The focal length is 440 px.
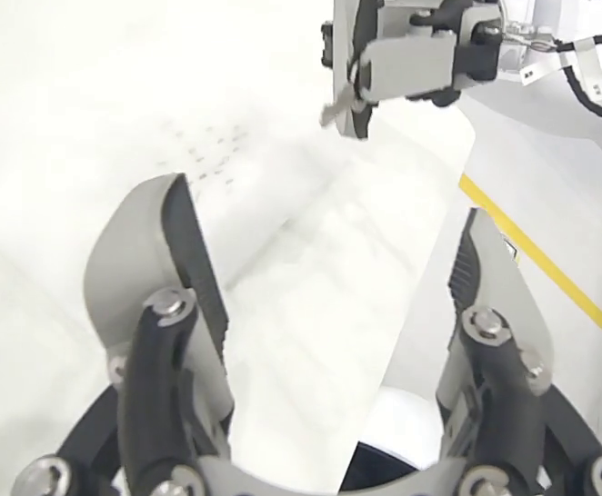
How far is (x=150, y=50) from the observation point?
387 millimetres

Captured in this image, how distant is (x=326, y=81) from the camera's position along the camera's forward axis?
1.651 feet

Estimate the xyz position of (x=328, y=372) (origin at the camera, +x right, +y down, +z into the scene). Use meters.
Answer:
(0.024, 0.105, 0.373)

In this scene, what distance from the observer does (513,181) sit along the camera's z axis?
203.0 centimetres

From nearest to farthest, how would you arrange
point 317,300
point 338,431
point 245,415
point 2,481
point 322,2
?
point 2,481 → point 245,415 → point 338,431 → point 317,300 → point 322,2

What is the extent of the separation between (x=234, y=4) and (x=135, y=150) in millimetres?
230

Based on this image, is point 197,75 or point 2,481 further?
point 197,75

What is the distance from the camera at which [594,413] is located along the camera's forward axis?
5.562 ft

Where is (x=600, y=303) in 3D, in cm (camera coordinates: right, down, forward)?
(148.7, 28.4, 203.3)

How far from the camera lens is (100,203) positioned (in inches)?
12.61

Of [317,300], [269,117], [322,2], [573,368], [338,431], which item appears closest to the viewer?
[338,431]

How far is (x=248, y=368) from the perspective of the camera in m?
0.337

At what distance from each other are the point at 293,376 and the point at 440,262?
1.374 m

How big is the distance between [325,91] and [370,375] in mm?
315

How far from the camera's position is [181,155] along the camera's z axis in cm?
36.6

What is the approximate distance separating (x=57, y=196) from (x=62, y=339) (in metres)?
0.097

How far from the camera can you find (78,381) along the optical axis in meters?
0.279

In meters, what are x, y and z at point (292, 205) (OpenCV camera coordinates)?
(-0.008, -0.040, 0.410)

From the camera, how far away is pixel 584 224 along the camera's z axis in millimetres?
2243

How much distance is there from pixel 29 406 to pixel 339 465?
22.1 centimetres

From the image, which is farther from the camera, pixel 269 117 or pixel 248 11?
pixel 248 11

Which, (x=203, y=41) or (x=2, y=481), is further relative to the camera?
(x=203, y=41)

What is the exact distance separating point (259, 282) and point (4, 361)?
0.176 m
